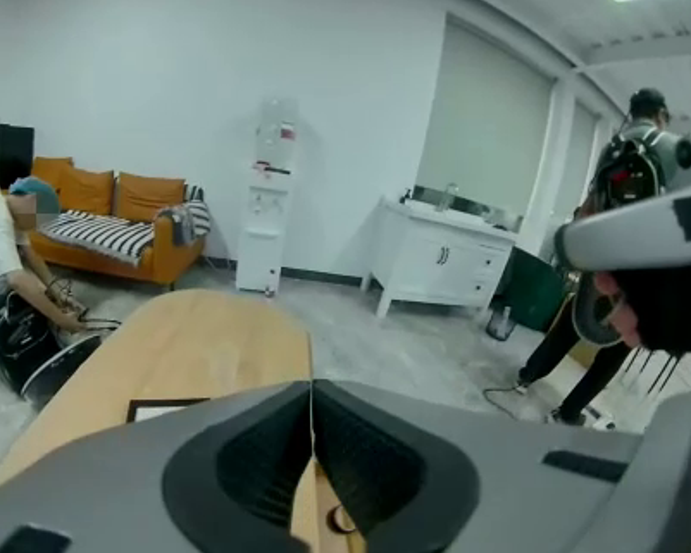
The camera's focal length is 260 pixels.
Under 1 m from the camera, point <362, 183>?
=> No
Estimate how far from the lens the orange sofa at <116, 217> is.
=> 1.30 m
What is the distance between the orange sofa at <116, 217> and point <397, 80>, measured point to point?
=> 2.20 m
